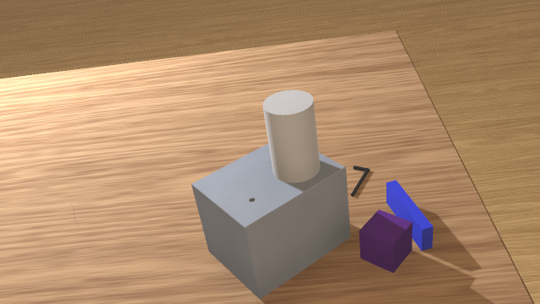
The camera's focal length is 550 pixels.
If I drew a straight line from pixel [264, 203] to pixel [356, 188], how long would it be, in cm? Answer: 14.0 cm.
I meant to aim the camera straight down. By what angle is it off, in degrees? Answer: 57 degrees.
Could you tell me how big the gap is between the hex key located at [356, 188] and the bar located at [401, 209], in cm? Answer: 3.0 cm.
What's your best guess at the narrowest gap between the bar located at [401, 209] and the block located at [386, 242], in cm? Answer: 0.6 cm.
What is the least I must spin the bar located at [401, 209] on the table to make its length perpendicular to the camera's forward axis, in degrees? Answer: 75 degrees.
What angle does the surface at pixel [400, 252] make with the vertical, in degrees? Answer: 0 degrees.
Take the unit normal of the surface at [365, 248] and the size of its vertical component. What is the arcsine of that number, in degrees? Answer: 0 degrees.
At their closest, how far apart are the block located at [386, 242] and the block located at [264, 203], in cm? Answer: 2.0 cm.
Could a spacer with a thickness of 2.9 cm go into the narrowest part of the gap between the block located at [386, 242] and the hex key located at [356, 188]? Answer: Yes.
